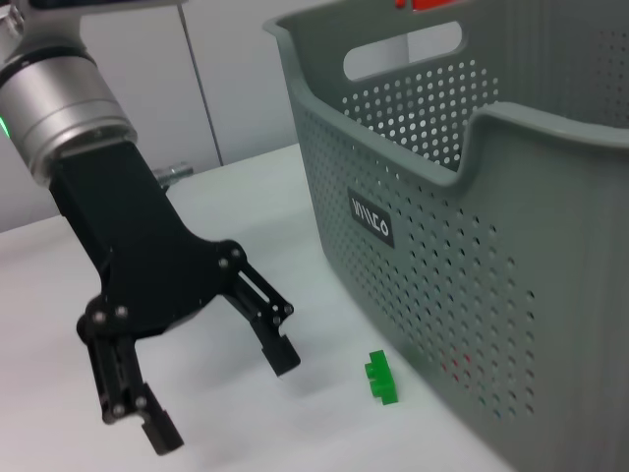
Distance between the block at [381, 378] and the surface at [383, 383] please
Use centimetres.
=> 0.4cm.
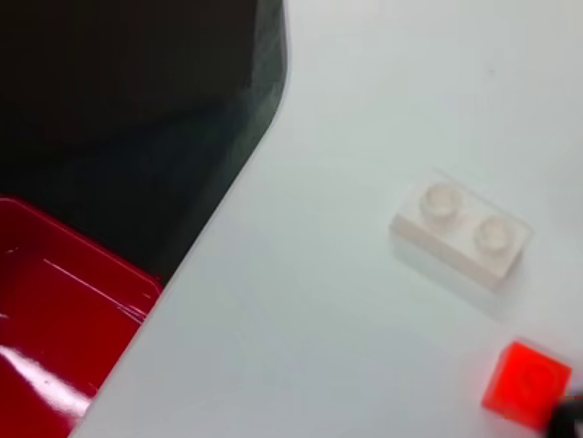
Distance between the surface at [310, 418] and the small red block at [522, 381] please
Use centimetres.
=> 5.1cm.
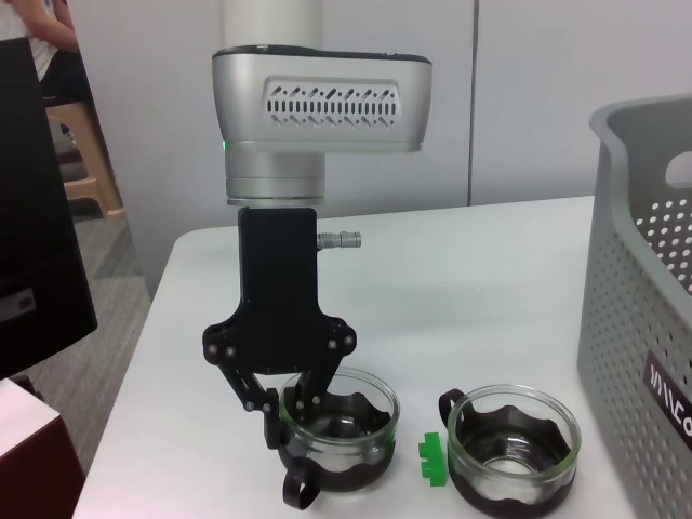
Distance between the cup wall at [351, 415] and the surface at [66, 138] please
Use centimetres.
=> 248.3cm.
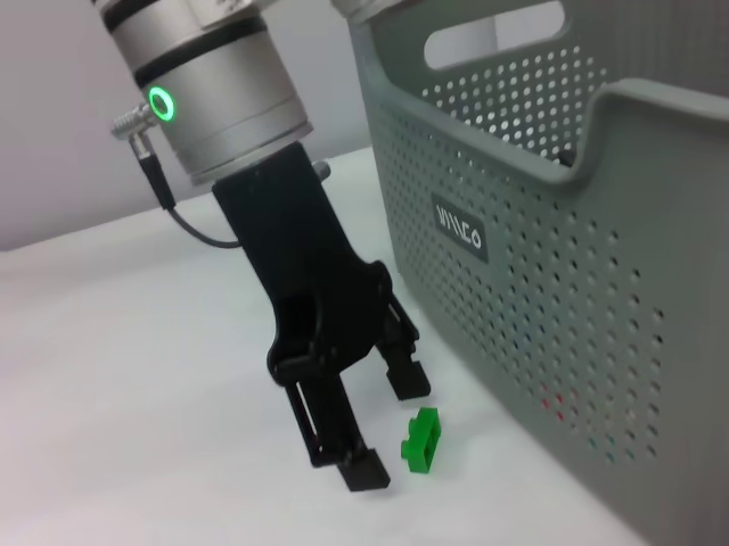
Distance between the small green block at [420, 439] and the perforated grey-green storage bin at [570, 296] please
Use centimetres.
=> 11.8cm.
